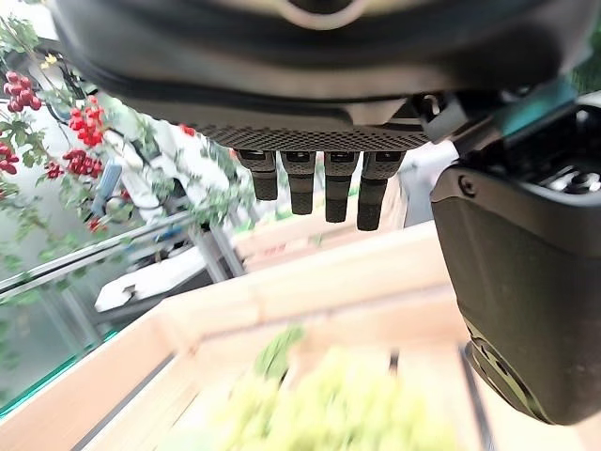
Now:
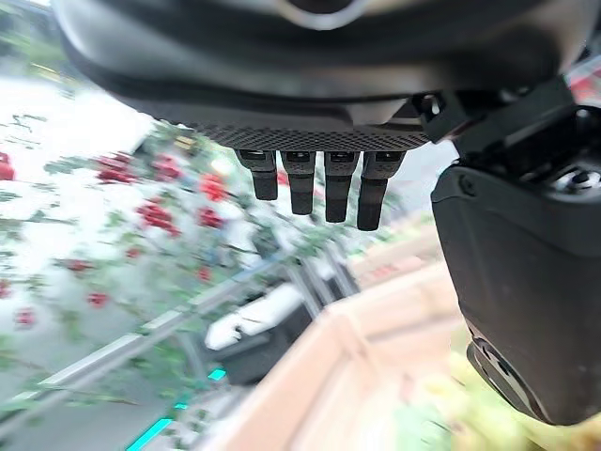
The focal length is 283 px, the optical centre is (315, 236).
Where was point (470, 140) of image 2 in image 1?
on the gripper
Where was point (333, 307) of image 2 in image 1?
[168, 301]
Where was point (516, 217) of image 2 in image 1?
on the gripper
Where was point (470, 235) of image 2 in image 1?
on the gripper
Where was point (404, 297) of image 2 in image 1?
[241, 298]
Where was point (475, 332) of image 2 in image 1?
on the gripper
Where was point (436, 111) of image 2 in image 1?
on the gripper
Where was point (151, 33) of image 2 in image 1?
on the gripper
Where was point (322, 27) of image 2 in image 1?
on the gripper
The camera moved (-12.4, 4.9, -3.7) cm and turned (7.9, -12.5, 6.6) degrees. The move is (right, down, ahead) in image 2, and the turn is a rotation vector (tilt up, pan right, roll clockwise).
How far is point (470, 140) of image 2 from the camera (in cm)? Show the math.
In image 1: it moves with the camera, so can't triangulate
Depth ~ 6.3 cm
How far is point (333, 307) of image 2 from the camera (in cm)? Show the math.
In image 1: (168, 301)
Lens distortion: small
Without the rotation = (168, 301) rotated by (-7.9, 12.5, -6.6) degrees = (245, 349)
Shift in x = 245 - 333 = -88 px
Pixels from centre = 245 - 315 = -70 px
Depth = (focal length * move right - pixels from centre * move ahead) / shift = (283 * (-12.4) - (-70) * (-3.7)) / (-88) = (-3509.2 - 259) / (-88) = -3768.2 / (-88) = 42.8 cm
